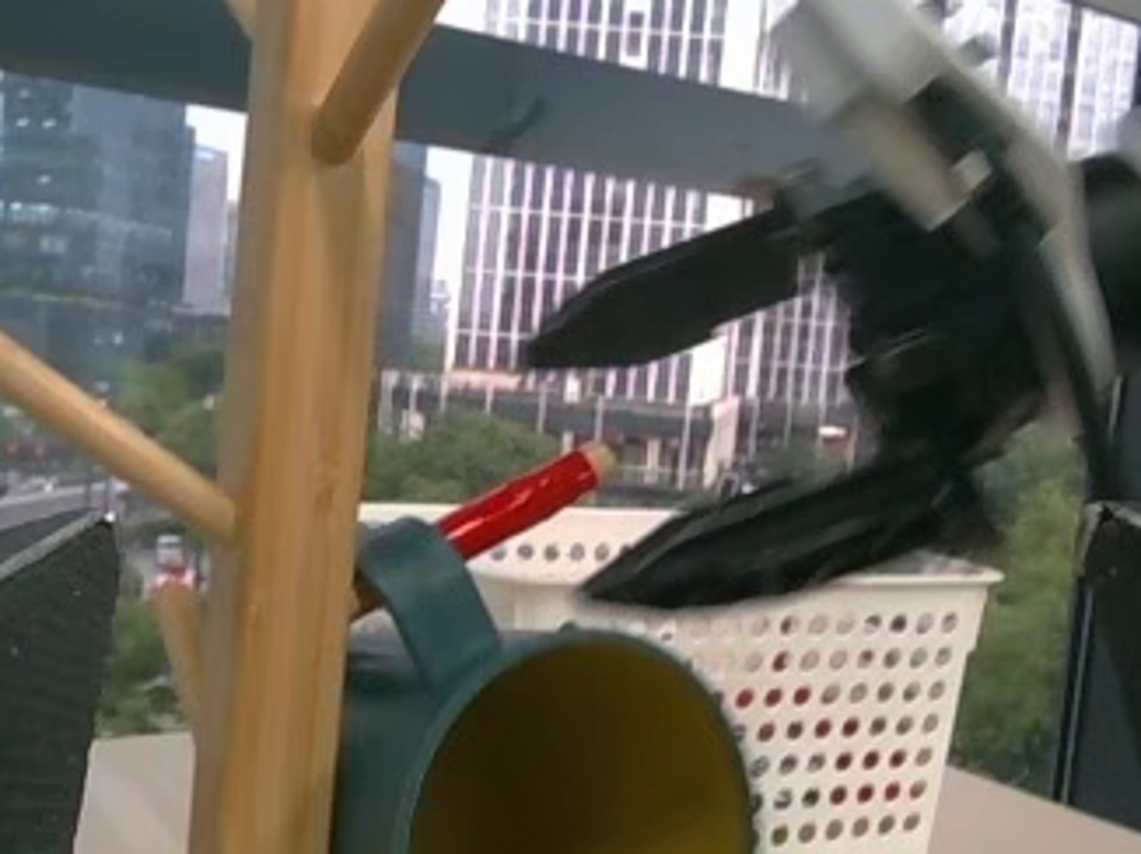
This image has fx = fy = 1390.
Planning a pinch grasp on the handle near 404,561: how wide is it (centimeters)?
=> 1.5 cm
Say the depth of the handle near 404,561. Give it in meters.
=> 0.239 m
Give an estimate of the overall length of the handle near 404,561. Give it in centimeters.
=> 2.8 cm
